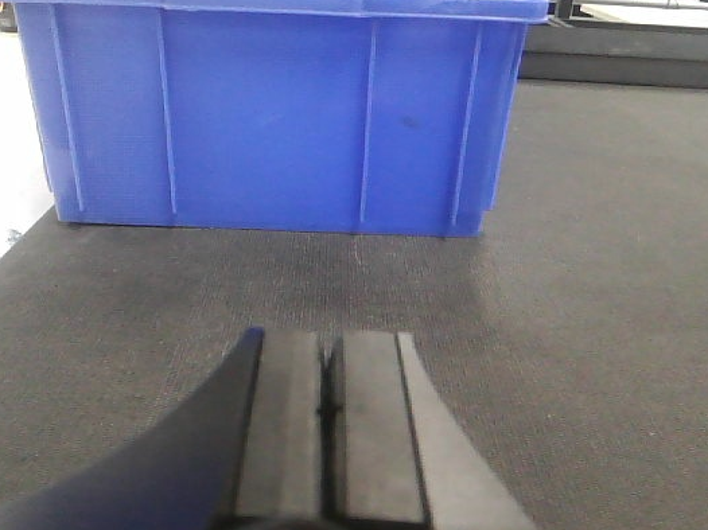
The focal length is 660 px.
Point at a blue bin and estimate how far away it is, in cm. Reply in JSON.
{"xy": [269, 89], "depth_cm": 44.1}
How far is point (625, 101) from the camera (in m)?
0.913
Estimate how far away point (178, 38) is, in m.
0.425
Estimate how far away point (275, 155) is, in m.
0.463
